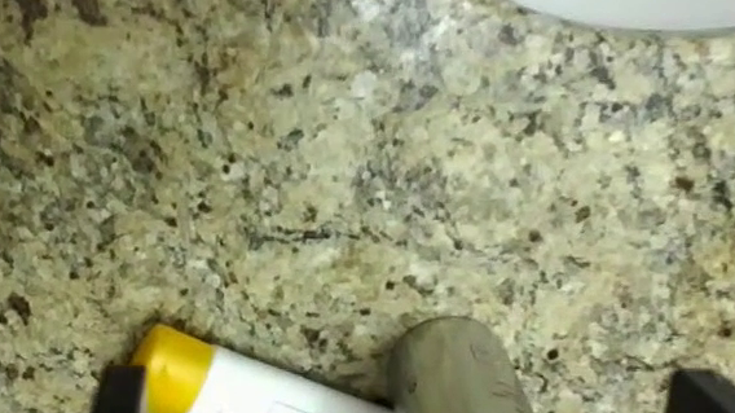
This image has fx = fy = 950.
Input: Estimate the distance from the camera to the yellow cap at (176,374). [centimeters]
Output: roughly 38.2 cm
Input: Estimate the distance from the camera to the point at (681,316). [centimeters]
Output: roughly 42.5 cm
Input: Estimate the distance from the camera to the point at (718,163). [centimeters]
Output: roughly 40.1 cm
Input: Estimate the distance from the camera to the point at (307,227). [centimeters]
Output: roughly 39.5 cm
Input: Estimate the distance from the camera to the point at (342,337). [centimeters]
Output: roughly 41.5 cm
